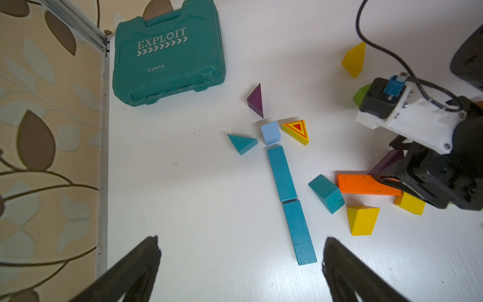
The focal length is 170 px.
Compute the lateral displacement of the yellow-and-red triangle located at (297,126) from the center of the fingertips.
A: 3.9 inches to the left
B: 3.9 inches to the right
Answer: B: 3.9 inches to the right
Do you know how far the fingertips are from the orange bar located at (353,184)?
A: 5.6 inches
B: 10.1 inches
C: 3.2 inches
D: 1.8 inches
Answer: B: 10.1 inches
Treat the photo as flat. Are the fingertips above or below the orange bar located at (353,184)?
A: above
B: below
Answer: B: below
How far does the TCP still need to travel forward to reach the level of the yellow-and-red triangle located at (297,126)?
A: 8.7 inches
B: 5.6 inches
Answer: A: 8.7 inches
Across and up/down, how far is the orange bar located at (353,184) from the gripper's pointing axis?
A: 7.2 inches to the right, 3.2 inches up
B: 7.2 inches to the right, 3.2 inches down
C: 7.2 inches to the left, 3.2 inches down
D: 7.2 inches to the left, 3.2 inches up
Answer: B: 7.2 inches to the right, 3.2 inches down
